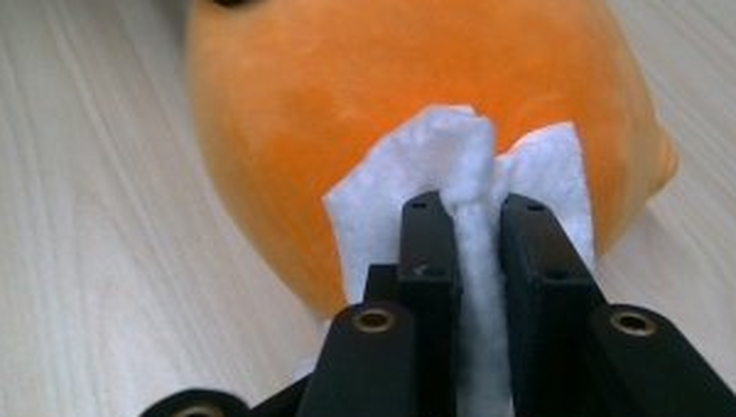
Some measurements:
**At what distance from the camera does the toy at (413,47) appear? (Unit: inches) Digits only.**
4.1

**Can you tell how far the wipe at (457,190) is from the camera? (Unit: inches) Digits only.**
3.8

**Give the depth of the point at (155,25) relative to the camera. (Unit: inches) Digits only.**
9.5

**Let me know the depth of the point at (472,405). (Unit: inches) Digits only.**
3.3

